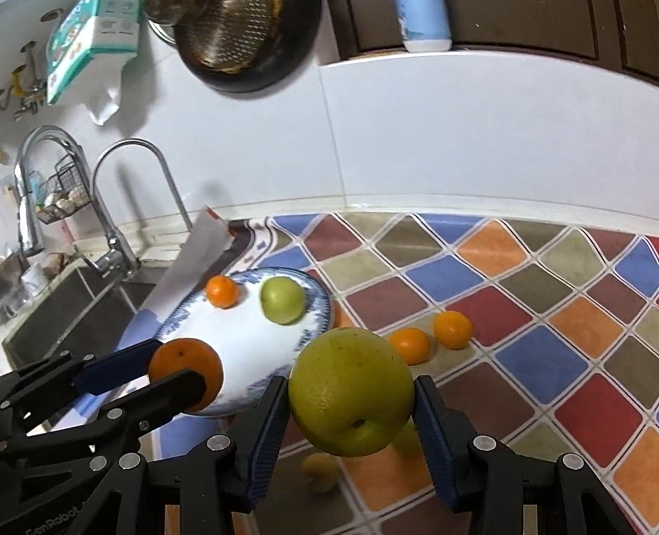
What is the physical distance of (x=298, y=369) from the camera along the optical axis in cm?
10.9

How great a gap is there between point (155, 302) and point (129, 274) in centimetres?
27.4

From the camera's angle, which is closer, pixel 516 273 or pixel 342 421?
pixel 342 421

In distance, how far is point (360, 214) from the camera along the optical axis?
1.365ft

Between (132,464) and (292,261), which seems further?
(292,261)

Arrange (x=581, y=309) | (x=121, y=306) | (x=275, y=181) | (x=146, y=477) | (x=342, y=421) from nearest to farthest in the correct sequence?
(x=146, y=477), (x=342, y=421), (x=581, y=309), (x=275, y=181), (x=121, y=306)

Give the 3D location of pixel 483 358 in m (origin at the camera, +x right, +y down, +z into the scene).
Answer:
(0.132, 0.076, 0.238)

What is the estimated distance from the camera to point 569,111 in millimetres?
251

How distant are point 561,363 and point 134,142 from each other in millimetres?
559

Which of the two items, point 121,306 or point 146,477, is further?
point 121,306

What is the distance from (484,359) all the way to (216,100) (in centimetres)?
48.4

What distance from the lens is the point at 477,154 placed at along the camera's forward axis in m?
0.34

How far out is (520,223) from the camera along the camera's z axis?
1.076ft

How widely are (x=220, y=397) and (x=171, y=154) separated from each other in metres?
0.45

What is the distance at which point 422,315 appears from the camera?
0.977 ft

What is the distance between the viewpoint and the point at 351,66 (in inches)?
12.80

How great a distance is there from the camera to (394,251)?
400 mm

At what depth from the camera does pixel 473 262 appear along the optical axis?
1.145 feet

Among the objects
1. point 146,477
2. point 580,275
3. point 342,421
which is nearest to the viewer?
point 146,477

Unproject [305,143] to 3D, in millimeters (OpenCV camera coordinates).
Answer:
(-35, -172, 411)

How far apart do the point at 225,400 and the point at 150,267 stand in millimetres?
464

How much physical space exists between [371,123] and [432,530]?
41.1 cm

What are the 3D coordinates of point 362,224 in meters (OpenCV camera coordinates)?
(0.044, -0.058, 0.418)
